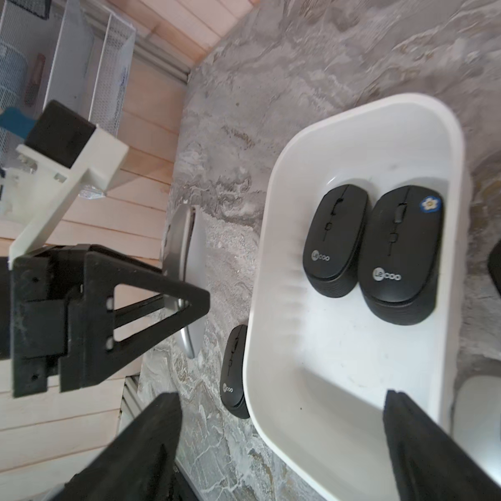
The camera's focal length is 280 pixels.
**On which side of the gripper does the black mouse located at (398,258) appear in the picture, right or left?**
Right.

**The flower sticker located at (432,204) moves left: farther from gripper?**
No.

